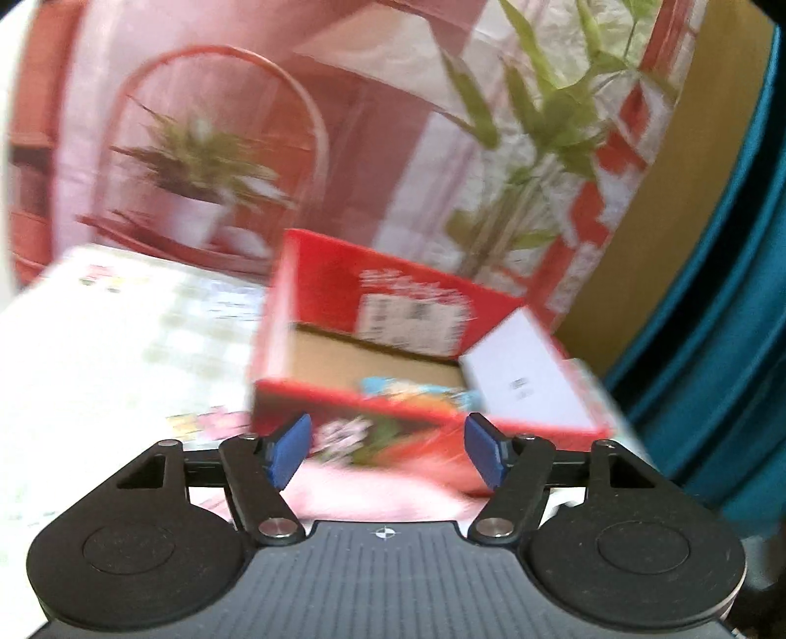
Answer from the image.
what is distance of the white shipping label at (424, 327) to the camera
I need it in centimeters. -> about 45.2 centimeters
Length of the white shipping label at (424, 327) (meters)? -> about 0.136 meters
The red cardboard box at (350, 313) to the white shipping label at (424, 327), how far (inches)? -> about 3.7 inches
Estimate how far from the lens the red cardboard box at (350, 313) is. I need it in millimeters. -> about 429 millimeters
